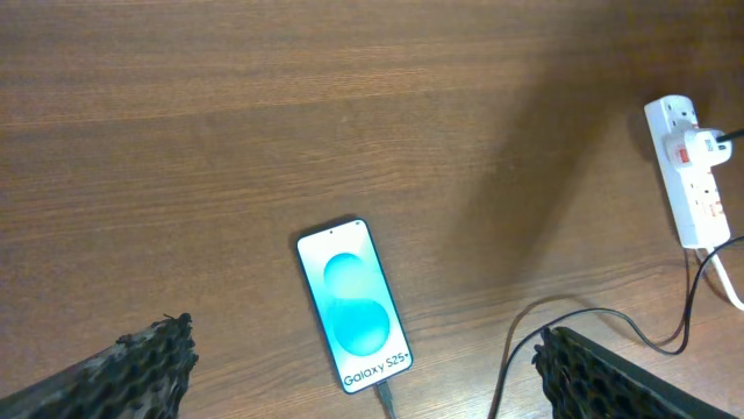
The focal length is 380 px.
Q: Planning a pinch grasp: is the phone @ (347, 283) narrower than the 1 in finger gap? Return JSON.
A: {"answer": false}
